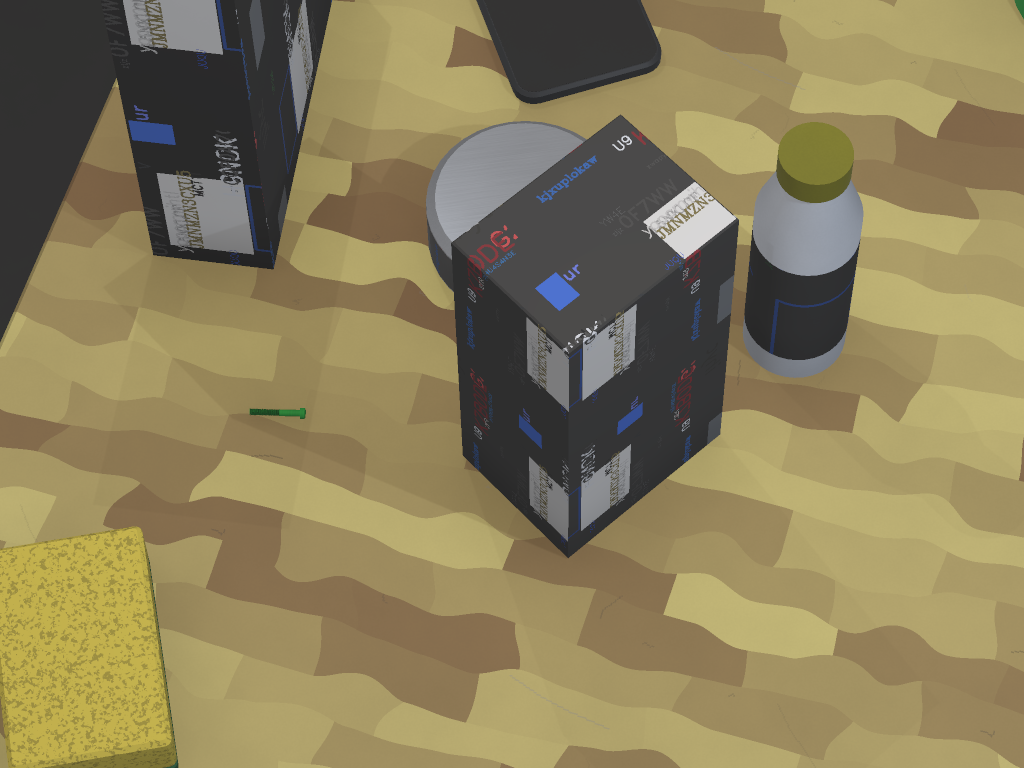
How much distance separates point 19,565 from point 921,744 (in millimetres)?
371

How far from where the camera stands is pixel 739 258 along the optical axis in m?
1.395

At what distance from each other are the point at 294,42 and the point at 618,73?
6.08 inches

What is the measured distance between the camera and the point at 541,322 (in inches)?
46.58

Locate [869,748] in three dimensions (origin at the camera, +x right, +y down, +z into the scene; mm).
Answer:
(143, 146, 1277)

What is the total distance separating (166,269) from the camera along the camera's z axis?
1.396m

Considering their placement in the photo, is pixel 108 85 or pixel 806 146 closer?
pixel 806 146

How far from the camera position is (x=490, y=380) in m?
1.262

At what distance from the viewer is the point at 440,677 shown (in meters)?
1.295

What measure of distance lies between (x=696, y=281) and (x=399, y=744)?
0.744ft

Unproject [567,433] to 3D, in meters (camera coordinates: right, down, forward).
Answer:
(0.021, 0.019, 1.230)

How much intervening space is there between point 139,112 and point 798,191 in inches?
10.70

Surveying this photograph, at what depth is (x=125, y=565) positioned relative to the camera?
1290 mm

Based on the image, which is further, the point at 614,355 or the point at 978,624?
the point at 978,624

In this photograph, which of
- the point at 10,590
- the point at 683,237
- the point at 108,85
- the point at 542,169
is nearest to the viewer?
the point at 683,237

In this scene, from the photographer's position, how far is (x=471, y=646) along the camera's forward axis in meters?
1.302

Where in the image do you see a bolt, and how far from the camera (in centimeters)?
(279, 412), 135.5 centimeters

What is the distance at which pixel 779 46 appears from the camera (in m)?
1.452

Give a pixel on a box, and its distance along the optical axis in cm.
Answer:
(593, 333), 118.1 cm
